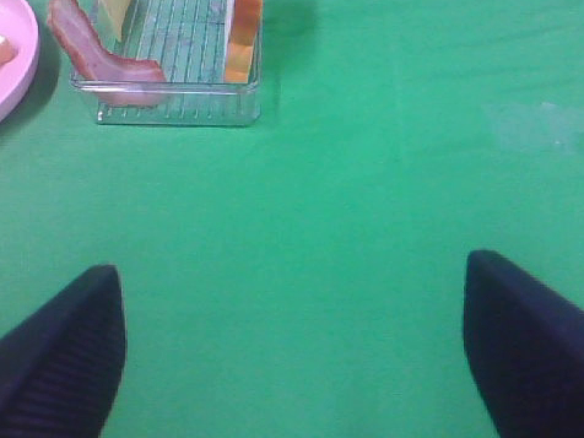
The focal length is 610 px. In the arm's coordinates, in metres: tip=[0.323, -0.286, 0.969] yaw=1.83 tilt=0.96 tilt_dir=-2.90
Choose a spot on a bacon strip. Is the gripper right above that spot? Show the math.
Bacon strip: at (76, 34)
Going straight down, the gripper lands: below the picture
Offset right in the picture ~ -0.134 m
Offset up in the picture ~ 0.265 m
Picture right, in the arm's axes = (cos(yaw), sin(yaw)) = (cos(1.83), sin(1.83)) = (-0.256, 0.967)
Picture up, in the arm's axes = (-sin(yaw), cos(yaw)) = (-0.967, -0.256)
Move = offset right * picture right + offset up * picture up = -0.134 * (-0.256, 0.967) + 0.265 * (-0.967, -0.256) = (-0.222, -0.197) m
Goal = tip + move = (0.323, -0.286) + (-0.222, -0.197) = (0.101, -0.483) m
Length of the move = sqrt((-0.222)**2 + (-0.197)**2) = 0.297 m
Lined up (within 0.02 m)? 0.297 >= 0.02, so no
